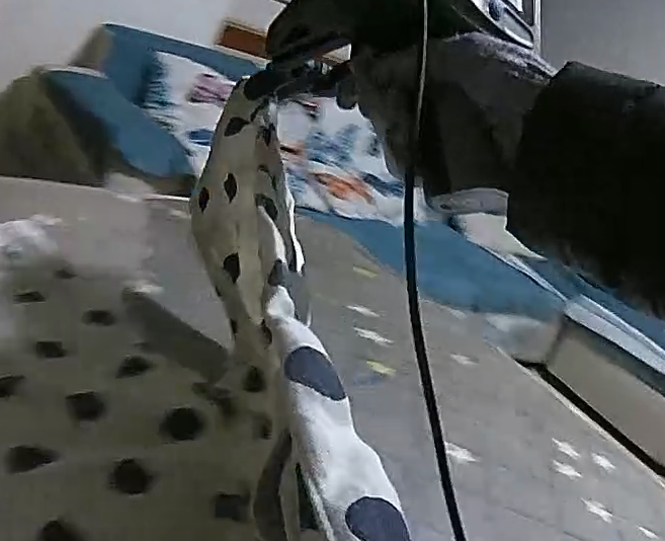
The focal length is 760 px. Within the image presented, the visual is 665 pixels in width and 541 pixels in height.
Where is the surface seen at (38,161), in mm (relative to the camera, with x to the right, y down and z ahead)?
(-763, -311, 1876)

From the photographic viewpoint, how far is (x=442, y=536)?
1.296 feet

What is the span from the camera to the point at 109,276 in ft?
1.80

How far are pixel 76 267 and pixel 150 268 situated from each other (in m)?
0.07

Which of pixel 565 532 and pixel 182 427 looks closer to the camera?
pixel 182 427

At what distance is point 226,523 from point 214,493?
19mm

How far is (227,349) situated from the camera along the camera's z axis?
497 mm

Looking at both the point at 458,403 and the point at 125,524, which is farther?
the point at 458,403

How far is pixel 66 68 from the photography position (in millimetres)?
2094

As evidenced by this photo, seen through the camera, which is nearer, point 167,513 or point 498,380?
point 167,513

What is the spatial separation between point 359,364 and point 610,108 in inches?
12.50

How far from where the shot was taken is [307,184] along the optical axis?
2.42 metres

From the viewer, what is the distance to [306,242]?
0.82m

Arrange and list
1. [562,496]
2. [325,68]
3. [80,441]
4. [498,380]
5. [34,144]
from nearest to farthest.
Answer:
[80,441] → [325,68] → [562,496] → [498,380] → [34,144]

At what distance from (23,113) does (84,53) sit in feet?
0.96

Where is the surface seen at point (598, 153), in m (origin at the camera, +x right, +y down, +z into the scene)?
(0.111, -0.053, 0.306)

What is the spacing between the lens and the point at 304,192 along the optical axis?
2.37 metres

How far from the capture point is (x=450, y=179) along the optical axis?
0.36 m

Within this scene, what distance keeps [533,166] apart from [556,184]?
0.01 metres

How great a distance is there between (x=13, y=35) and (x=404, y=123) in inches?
80.95

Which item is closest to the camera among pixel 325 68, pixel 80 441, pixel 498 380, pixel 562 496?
pixel 80 441

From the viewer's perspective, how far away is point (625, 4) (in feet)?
11.34

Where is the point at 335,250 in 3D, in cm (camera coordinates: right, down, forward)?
(0.3, -2.2, 82.8)
